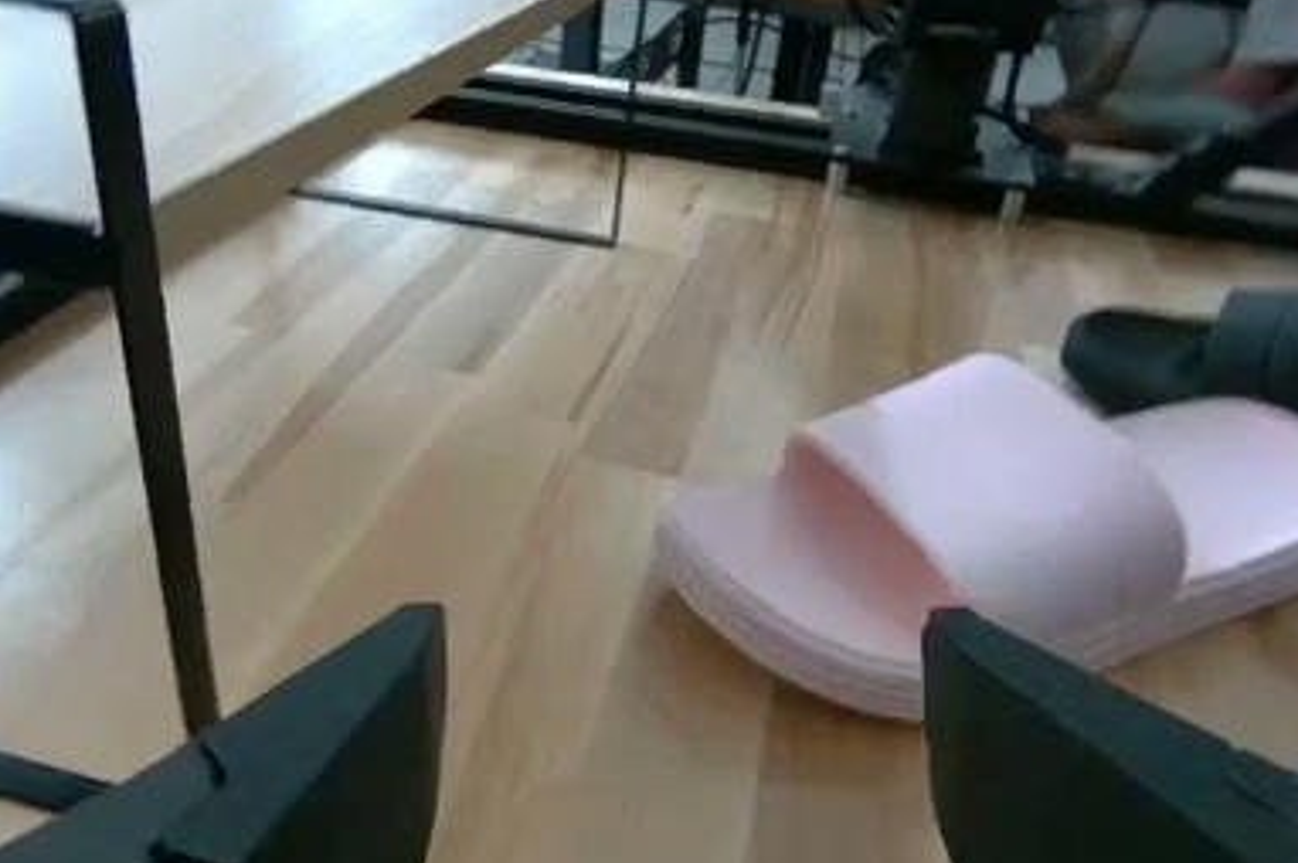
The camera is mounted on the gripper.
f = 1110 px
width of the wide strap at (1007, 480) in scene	9.7 cm
